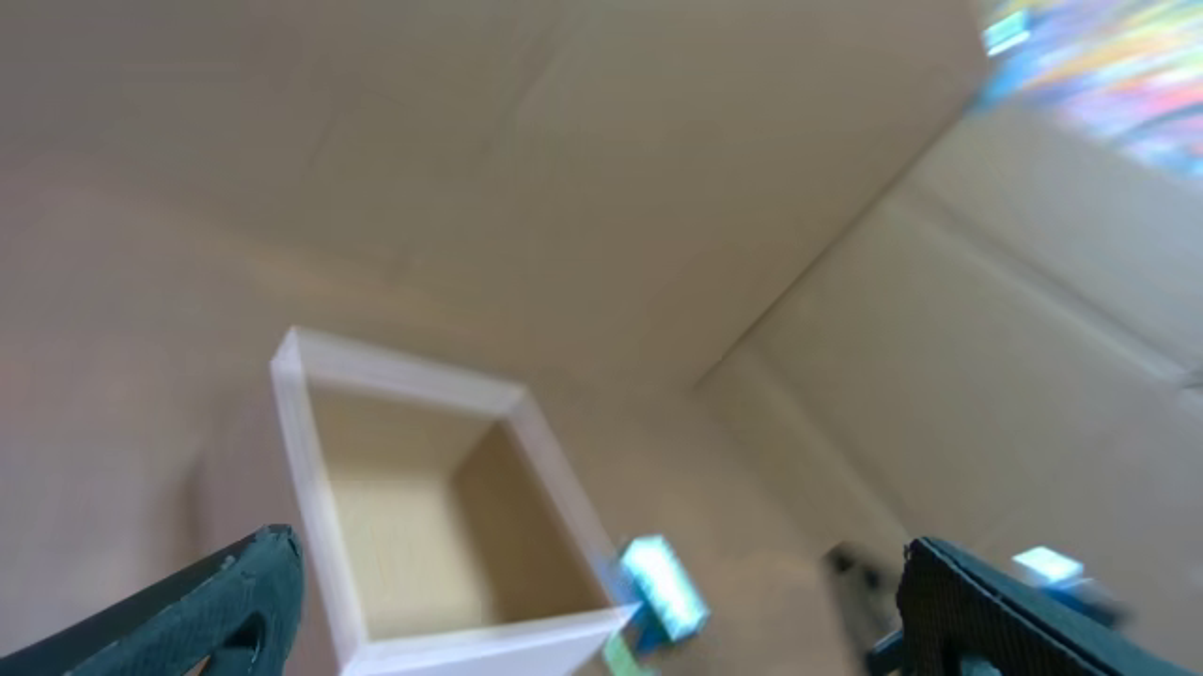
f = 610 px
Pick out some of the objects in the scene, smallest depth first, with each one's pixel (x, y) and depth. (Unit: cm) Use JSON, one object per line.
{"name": "white open box", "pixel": [446, 530], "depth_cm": 46.7}
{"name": "colorful picture", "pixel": [1128, 74], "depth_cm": 88.9}

